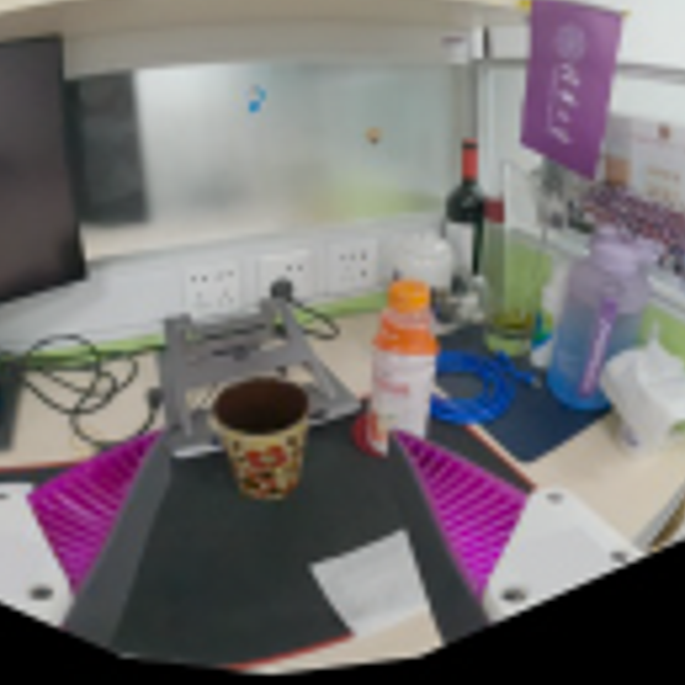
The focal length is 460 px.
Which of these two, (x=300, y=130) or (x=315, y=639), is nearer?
(x=315, y=639)

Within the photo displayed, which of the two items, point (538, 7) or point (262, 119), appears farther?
point (262, 119)

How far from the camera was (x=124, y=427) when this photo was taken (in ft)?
1.736

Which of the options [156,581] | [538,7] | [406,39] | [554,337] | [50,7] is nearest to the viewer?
[50,7]

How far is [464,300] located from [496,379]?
5.15 inches

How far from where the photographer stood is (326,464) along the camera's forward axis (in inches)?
19.50

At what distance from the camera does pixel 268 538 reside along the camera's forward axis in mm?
405

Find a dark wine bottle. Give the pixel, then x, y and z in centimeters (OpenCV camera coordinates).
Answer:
[475, 215], at (22.1, -19.8, 71.7)

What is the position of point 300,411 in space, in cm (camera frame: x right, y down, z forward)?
(-3.9, 6.8, 44.7)

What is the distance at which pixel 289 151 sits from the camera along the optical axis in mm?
645

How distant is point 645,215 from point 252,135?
0.562 meters

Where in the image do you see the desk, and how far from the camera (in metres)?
(623, 464), 0.466 metres

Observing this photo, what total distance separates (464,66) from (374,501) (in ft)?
2.293

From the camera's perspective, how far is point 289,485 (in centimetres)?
45.1

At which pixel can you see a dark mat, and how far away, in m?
(236, 565), 0.376 m

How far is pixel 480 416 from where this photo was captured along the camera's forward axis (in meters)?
0.546

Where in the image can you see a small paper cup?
(262, 438)

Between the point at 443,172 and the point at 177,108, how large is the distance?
47.5cm

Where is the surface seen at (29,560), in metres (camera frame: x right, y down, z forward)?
(-0.057, 0.046, 0.067)

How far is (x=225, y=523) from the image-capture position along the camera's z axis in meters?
0.419

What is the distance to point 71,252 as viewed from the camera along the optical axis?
510 mm
